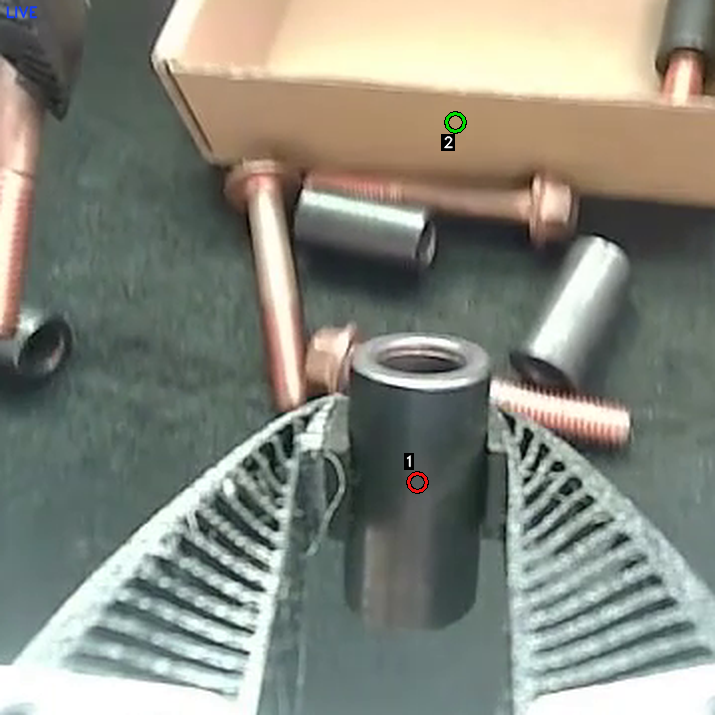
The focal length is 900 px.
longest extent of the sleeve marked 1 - 4.0 centimeters
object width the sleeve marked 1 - 1.7 centimeters
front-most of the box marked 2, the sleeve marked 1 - the sleeve
